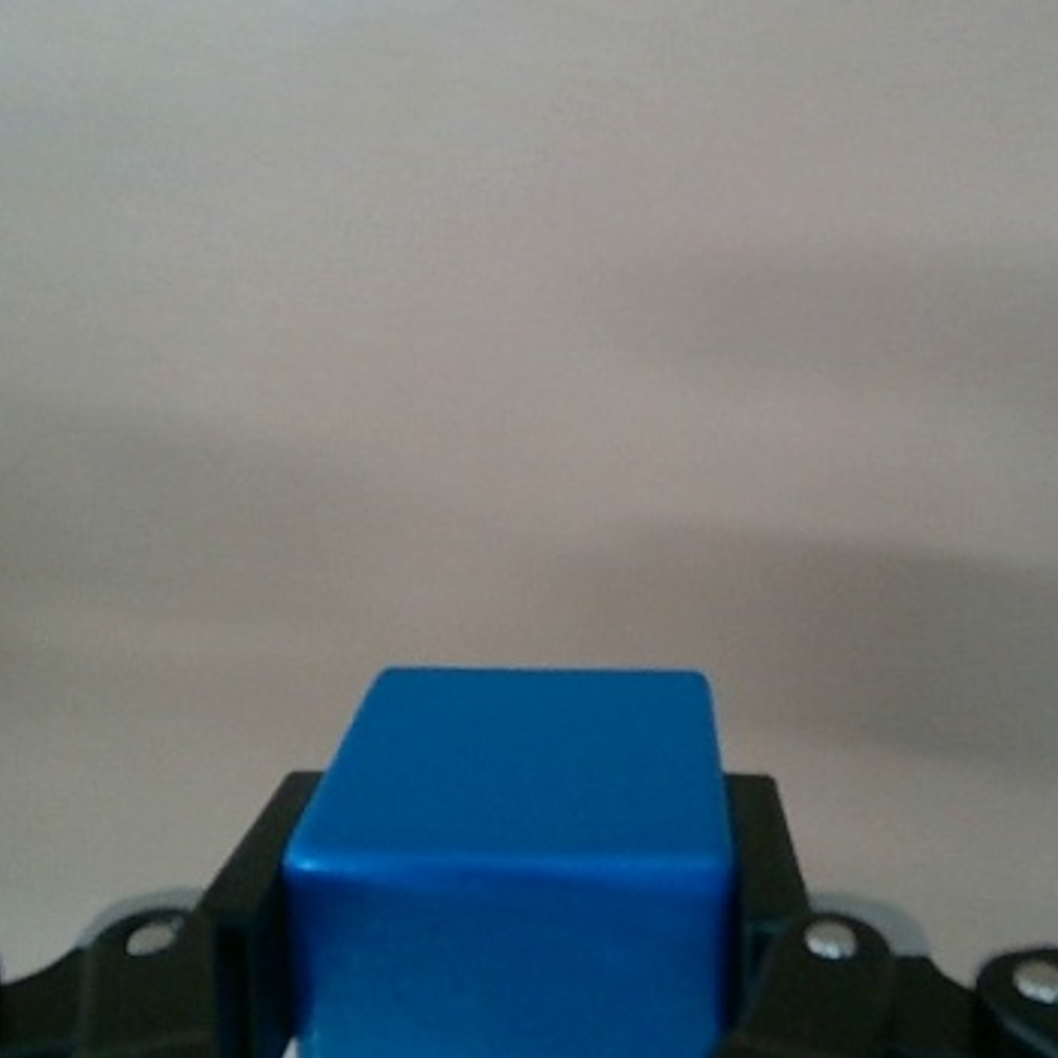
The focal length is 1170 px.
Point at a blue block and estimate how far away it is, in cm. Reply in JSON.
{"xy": [507, 860], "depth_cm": 12.8}
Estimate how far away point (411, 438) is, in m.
0.319
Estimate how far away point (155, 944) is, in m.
0.112
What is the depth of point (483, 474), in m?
0.320
